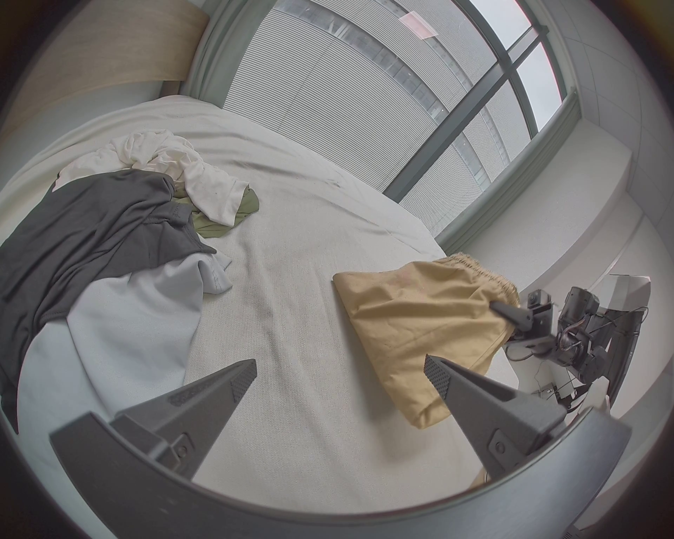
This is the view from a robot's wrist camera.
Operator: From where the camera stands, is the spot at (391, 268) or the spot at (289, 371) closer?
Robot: the spot at (289, 371)
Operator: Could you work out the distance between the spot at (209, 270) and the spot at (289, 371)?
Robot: 140 mm
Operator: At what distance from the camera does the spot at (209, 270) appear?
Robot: 170 mm
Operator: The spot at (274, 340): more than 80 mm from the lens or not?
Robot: yes
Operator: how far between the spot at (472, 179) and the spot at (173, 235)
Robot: 1957 mm
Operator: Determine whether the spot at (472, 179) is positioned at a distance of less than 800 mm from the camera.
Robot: no
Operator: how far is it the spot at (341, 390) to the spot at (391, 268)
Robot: 356 mm
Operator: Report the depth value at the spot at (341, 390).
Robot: 201 mm
